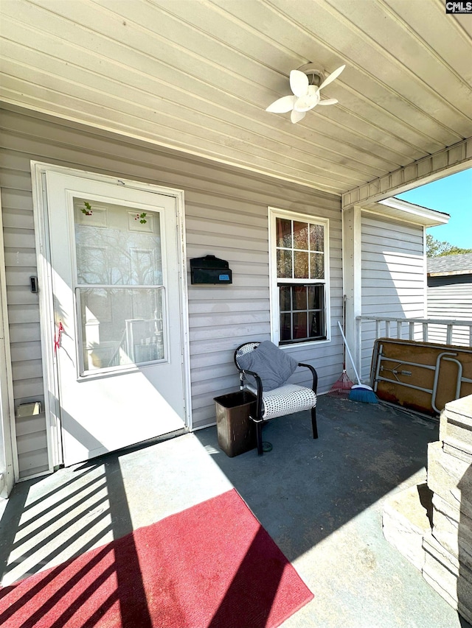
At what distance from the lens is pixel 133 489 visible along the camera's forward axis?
1.85 metres

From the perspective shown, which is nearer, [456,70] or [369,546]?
[369,546]

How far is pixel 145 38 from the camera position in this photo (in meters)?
1.50

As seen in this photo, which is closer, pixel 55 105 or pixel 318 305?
pixel 55 105

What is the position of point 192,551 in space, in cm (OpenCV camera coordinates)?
(-23, 129, 137)

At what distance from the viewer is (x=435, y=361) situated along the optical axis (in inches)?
111

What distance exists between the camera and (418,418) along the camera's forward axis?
110 inches

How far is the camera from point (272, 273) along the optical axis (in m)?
3.19

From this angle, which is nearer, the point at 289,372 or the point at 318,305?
the point at 289,372

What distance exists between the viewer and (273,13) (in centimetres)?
138

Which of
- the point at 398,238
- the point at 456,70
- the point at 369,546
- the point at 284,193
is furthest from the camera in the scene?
the point at 398,238

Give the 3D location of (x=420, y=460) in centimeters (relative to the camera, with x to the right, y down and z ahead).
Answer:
(150, 119, 205)

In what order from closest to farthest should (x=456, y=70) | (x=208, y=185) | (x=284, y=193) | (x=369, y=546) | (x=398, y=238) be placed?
(x=369, y=546) → (x=456, y=70) → (x=208, y=185) → (x=284, y=193) → (x=398, y=238)

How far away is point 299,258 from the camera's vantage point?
137 inches

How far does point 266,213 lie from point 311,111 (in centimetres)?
112

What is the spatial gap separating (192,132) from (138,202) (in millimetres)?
810

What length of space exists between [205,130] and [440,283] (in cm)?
1015

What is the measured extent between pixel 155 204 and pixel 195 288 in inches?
35.0

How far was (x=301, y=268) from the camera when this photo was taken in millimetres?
3500

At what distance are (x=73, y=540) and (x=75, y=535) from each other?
0.12 feet

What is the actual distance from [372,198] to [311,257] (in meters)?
1.12

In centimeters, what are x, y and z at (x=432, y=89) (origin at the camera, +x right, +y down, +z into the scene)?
(150, -171, 193)

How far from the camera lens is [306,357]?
346cm
